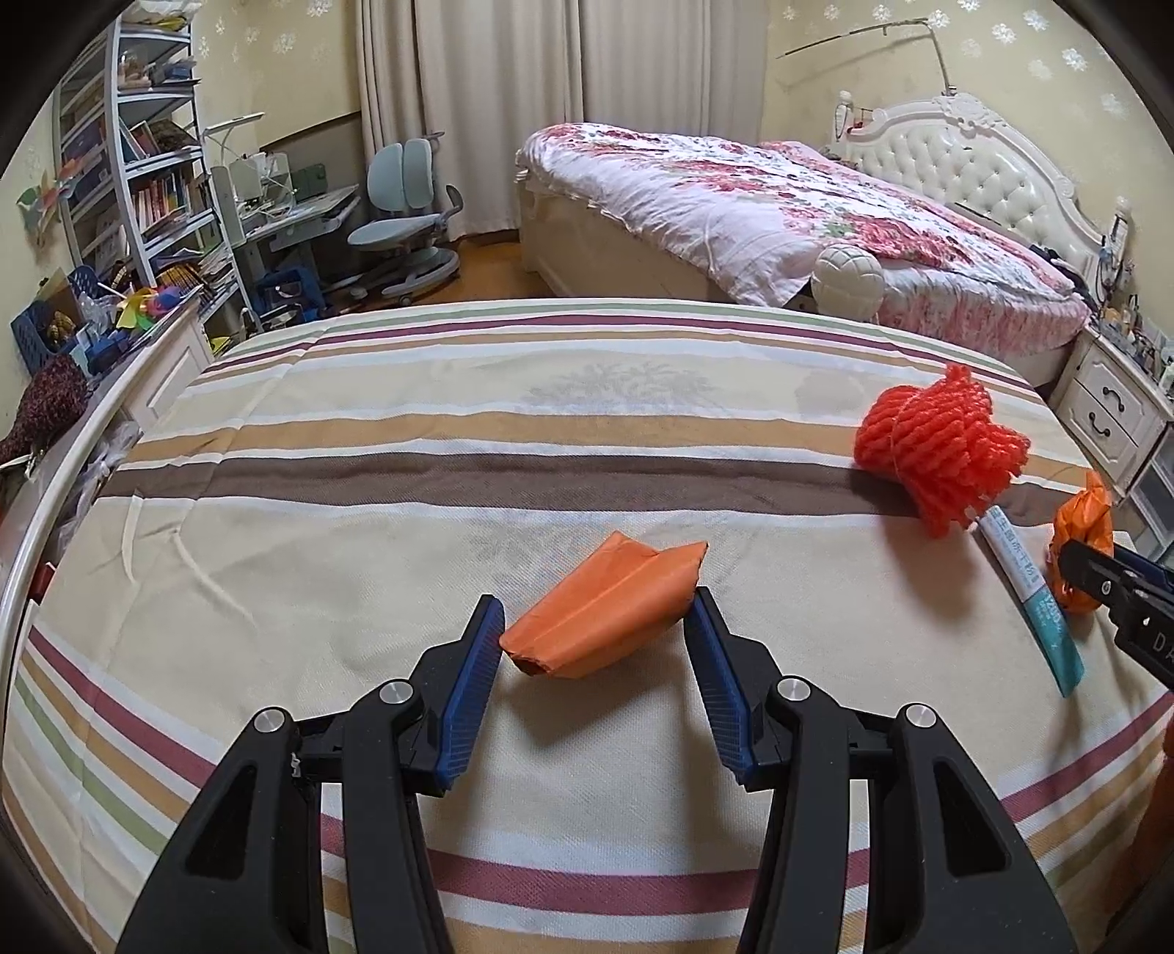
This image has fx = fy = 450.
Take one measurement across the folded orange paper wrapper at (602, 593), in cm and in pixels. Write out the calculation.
Physical size ≈ 2.8 cm
Edge pixels: (577, 566), (647, 643)
Size in pixels = sqrt((647 - 577)^2 + (643 - 566)^2) = 104 px
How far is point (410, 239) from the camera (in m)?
1.688
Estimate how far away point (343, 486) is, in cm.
18.0
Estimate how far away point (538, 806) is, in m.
0.098
